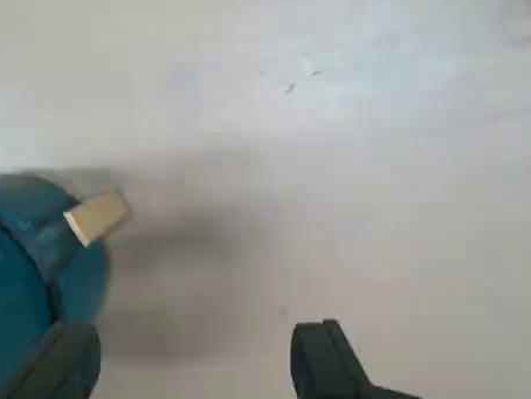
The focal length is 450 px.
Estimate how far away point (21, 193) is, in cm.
47.0
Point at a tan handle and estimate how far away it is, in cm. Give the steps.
Location: (96, 215)
Endpoints: (89, 198), (107, 231)
Size in the image = √((107 - 89)² + (231 - 198)²) = 38 px
Real size ≈ 4.1 cm
Distance = focal length · real size / size in the image = 450 · 4.1 / 38 = 48.6 cm
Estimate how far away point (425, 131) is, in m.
0.511
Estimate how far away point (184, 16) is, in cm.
50.4
